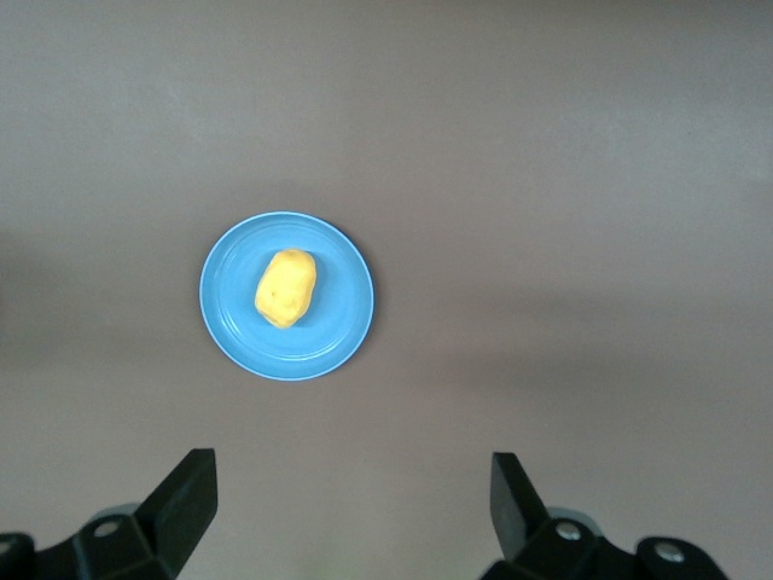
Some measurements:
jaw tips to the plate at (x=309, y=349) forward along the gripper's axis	39.4 centimetres
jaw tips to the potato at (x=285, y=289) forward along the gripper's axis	34.5 centimetres
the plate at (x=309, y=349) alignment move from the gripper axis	8.1 centimetres left, then 5.5 centimetres down
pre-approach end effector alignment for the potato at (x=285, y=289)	9.8 centimetres left, then 2.3 centimetres up
